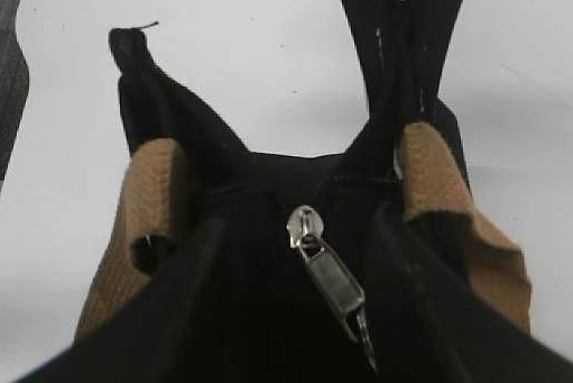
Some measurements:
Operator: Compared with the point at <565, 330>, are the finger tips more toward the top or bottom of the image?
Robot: Top.
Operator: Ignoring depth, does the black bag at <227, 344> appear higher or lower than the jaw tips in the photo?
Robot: Lower.
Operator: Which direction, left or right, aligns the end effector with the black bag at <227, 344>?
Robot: Left.
